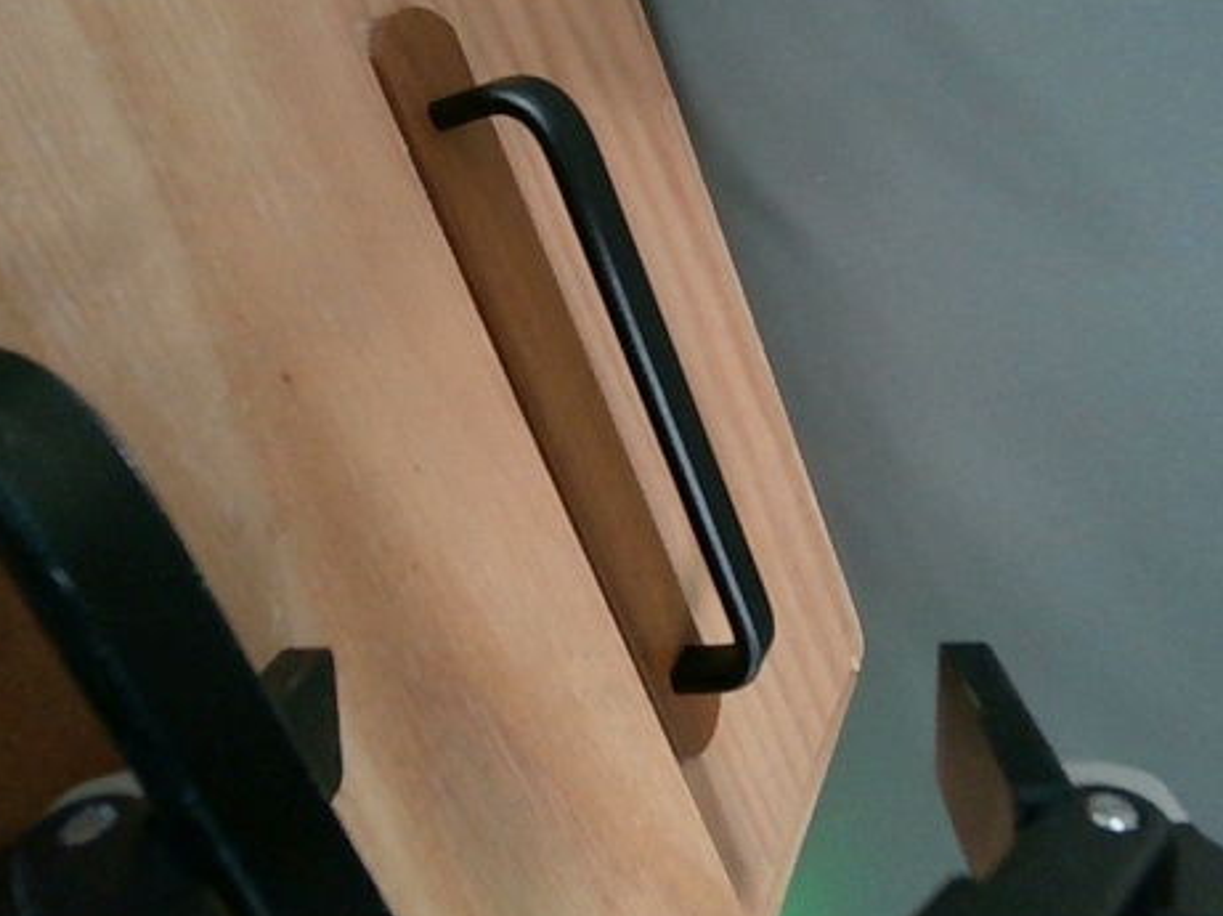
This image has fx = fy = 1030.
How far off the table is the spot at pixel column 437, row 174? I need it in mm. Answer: 149 mm
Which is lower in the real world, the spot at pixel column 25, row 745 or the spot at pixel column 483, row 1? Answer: the spot at pixel column 483, row 1
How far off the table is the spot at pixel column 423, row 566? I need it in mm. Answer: 202 mm
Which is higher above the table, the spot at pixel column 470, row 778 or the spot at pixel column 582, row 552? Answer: the spot at pixel column 470, row 778
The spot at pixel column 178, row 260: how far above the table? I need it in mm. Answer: 219 mm
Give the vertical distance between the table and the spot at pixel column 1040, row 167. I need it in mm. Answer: 0 mm
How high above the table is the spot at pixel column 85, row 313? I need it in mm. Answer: 237 mm
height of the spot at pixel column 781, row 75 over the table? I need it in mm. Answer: 0 mm
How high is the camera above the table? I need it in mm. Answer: 324 mm
